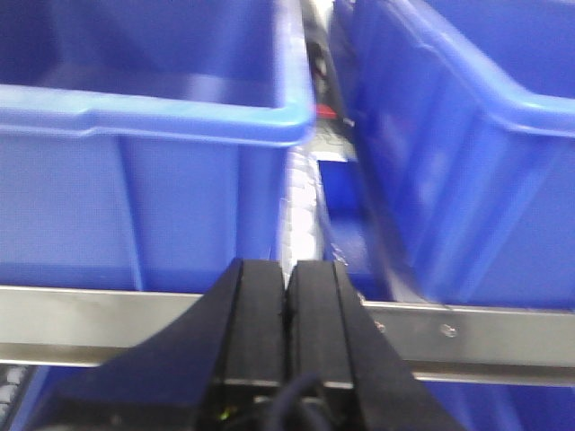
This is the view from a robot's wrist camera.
Q: How far is the surface at <185, 163> away from the surface at <42, 266>?
A: Approximately 14.0 centimeters.
Q: How far is the surface at <375, 248> away from the surface at <33, 27>?
A: Approximately 52.9 centimeters.
Q: How far is the surface at <169, 270> away from the surface at <78, 321>?
A: Approximately 8.6 centimeters.
Q: For the surface at <33, 27> and the surface at <375, 248>, how much farther from the camera is the first?
A: Depth difference is 19.9 centimeters.
